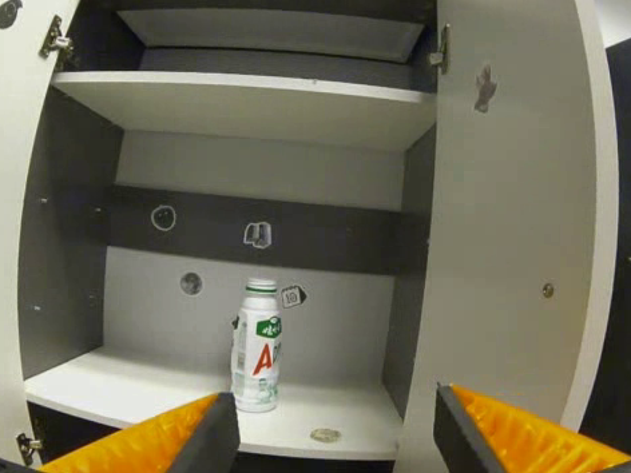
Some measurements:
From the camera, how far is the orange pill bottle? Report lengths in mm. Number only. orange pill bottle not found
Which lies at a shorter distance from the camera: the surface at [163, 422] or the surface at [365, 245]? surface at [163, 422]
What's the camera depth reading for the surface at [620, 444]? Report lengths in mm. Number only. 750
